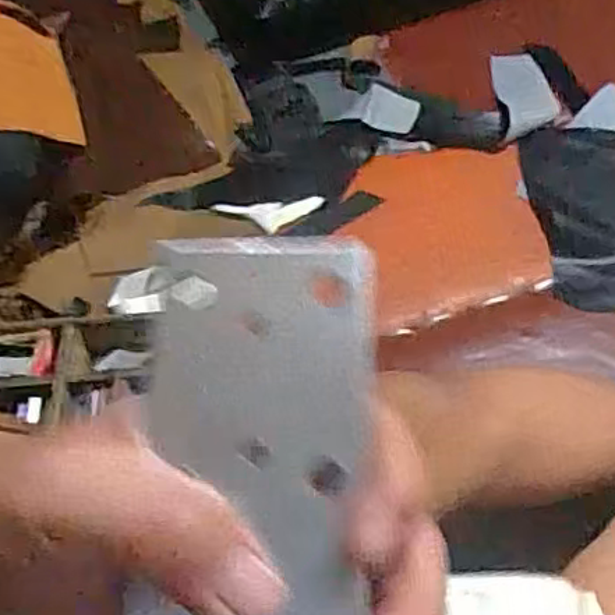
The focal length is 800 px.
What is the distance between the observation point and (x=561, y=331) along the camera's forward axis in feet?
2.968

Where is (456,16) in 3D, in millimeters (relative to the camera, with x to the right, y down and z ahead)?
(242, -469, 1252)

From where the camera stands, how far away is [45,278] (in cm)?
94.8

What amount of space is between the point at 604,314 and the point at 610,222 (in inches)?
5.10

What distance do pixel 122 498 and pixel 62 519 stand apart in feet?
0.044

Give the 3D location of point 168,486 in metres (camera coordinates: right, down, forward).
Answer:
(-0.033, 0.043, 0.202)

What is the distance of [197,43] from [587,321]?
0.664 meters

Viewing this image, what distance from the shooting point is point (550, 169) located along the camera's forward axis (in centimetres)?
102.9

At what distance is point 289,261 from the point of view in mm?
234

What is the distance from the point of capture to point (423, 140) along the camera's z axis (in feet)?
3.577

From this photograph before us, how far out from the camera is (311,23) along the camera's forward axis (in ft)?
4.306

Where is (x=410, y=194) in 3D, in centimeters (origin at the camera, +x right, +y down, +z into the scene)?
(13.6, -14.6, 101.8)

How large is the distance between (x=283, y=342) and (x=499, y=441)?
411 millimetres

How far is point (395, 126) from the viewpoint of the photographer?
1.109 meters

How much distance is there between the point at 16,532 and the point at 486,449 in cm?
45.5

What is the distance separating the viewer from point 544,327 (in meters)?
0.914

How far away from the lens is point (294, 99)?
1.114 meters

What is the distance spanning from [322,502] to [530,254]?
2.648ft
